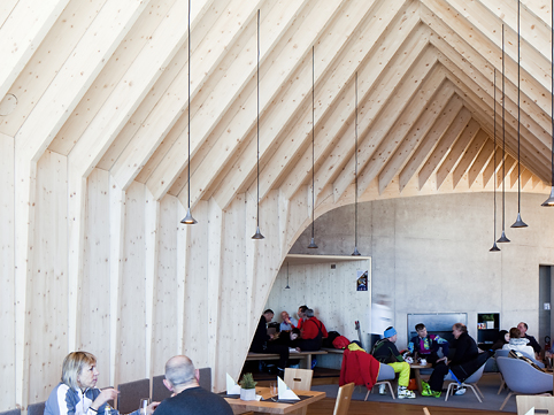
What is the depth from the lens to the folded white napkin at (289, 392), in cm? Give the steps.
Edge pixels: (277, 376), (299, 399)
Real size across the view ≈ 31.4 cm
Size in the image = √((299 - 277)² + (399 - 376)²) = 32 px
Focal length ≈ 540 px
Depth = focal length × real size / size in the image = 540 × 31.4 / 32 = 529.9 cm
